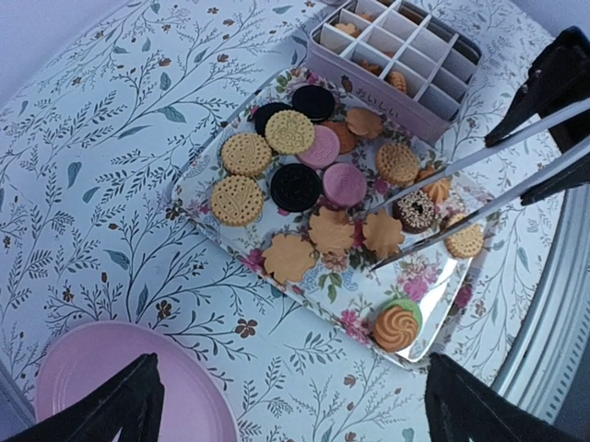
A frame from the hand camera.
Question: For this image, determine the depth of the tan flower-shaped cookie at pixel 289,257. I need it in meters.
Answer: 0.264 meters

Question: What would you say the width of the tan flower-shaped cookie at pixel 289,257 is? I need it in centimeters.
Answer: 3.7 centimeters

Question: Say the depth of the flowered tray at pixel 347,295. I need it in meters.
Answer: 0.272 meters

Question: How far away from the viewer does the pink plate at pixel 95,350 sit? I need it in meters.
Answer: 0.225 meters

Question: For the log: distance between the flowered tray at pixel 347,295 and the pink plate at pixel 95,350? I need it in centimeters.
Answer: 23.4 centimeters

